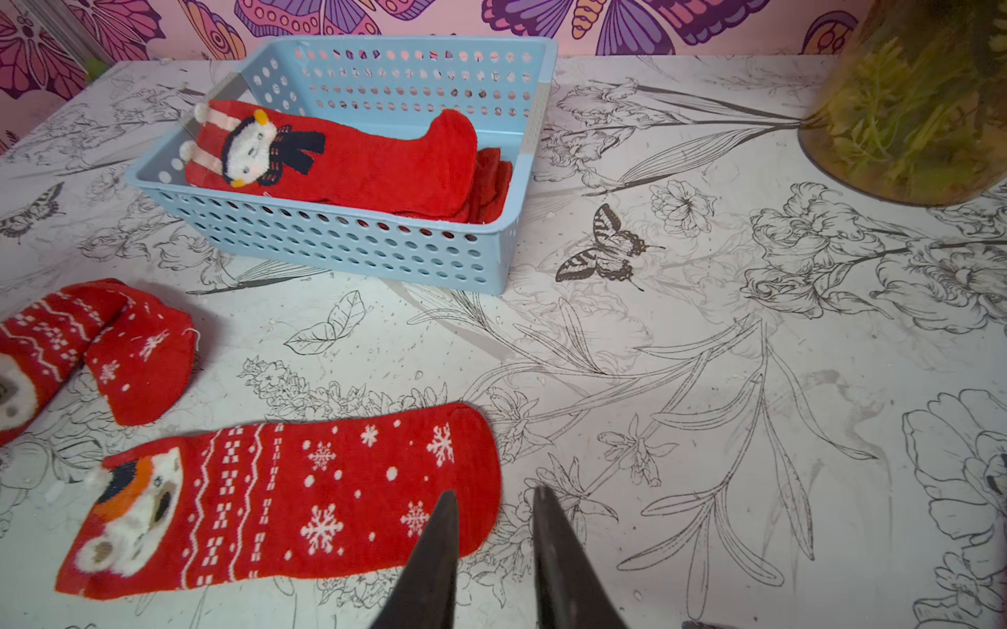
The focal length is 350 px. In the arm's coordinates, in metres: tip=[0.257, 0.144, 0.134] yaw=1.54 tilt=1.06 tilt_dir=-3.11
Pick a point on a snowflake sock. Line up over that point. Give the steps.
Snowflake sock: at (302, 501)
Where the gripper would land: (519, 538)
Error right in the picture ≈ -0.130 m
Error up in the picture ≈ 0.016 m
Picture right, in the arm's axes = (cos(yaw), sin(yaw)) = (cos(1.54), sin(1.54)) = (0.031, 1.000)
Picture up, in the arm's axes = (-sin(yaw), cos(yaw)) = (-1.000, 0.031)
Move = error right × picture right + error up × picture up = -0.130 × (0.031, 1.000) + 0.016 × (-1.000, 0.031) = (-0.020, -0.130) m
Goal = tip + move = (0.257, 0.144) + (-0.020, -0.130) = (0.237, 0.014) m
Distance to move = √((-0.020)² + (-0.130)²) = 0.132 m
Lined up already (within 0.02 m)? 0.132 ≥ 0.02, so no
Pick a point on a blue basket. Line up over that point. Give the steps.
Blue basket: at (372, 84)
Where the gripper would land: (519, 538)
Error right in the picture ≈ -0.141 m
Error up in the picture ≈ 0.374 m
Picture right, in the arm's axes = (cos(yaw), sin(yaw)) = (cos(1.54), sin(1.54)) = (0.031, 1.000)
Picture up, in the arm's axes = (-sin(yaw), cos(yaw)) = (-1.000, 0.031)
Move = error right × picture right + error up × picture up = -0.141 × (0.031, 1.000) + 0.374 × (-1.000, 0.031) = (-0.378, -0.129) m
Goal = tip + move = (0.257, 0.144) + (-0.378, -0.129) = (-0.121, 0.015) m
Distance to move = √((-0.378)² + (-0.129)²) = 0.399 m
Lined up already (within 0.02 m)? 0.399 ≥ 0.02, so no
